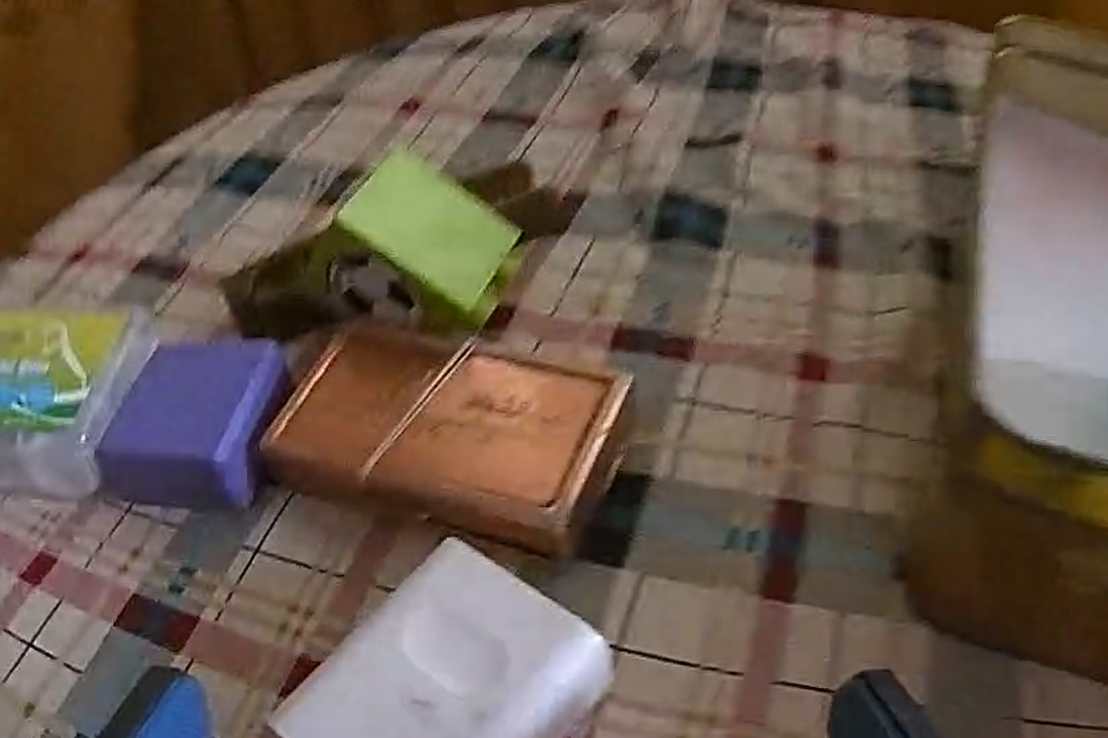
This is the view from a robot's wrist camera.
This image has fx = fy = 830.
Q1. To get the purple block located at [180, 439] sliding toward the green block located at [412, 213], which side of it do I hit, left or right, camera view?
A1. Left

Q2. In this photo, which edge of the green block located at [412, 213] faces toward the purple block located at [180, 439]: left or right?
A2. Left

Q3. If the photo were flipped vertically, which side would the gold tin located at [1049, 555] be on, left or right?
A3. Right

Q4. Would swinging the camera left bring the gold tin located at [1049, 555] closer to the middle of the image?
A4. No

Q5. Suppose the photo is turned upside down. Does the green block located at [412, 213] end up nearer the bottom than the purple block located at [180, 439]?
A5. Yes

